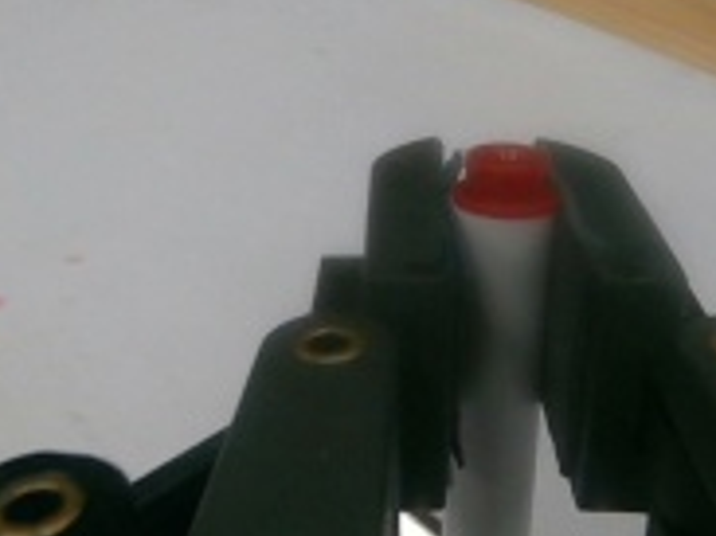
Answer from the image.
The segment joining the white marker seen at [494, 389] and pixel [381, 369] has a length of 0.03 metres.
Out of pixel [479, 103] and the white marker seen at [494, 389], the one further from the camera is pixel [479, 103].
Pixel [616, 142] has a depth from the camera of 0.27 metres.
The distance separating pixel [616, 142] and pixel [518, 338] is roughly 0.20 metres.
